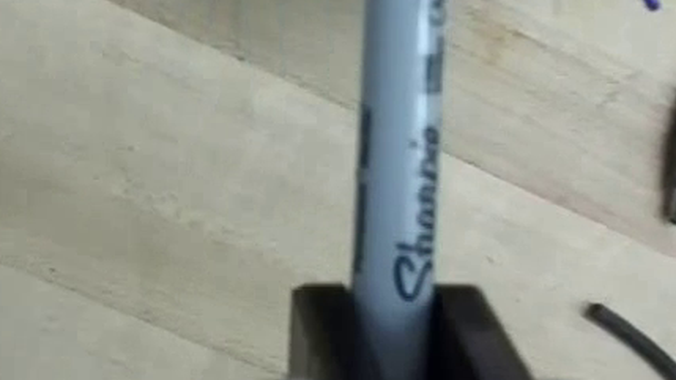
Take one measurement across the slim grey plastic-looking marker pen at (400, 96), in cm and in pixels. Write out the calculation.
Physical size: about 1.1 cm
Edges: (361, 95), (442, 99)
Size in the image = sqrt((442 - 361)^2 + (99 - 95)^2) = 81 px
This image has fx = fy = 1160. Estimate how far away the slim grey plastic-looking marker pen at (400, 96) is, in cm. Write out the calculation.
Depth = focal length * physical size / size in the image = 1160 * 1.1 / 81 = 15.8 cm
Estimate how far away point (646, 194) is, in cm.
36.5
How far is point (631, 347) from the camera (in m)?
0.389
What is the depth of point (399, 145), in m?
0.160
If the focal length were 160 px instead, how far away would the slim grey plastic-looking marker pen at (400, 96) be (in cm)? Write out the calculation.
Depth = focal length * physical size / size in the image = 160 * 1.1 / 81 = 2.2 cm
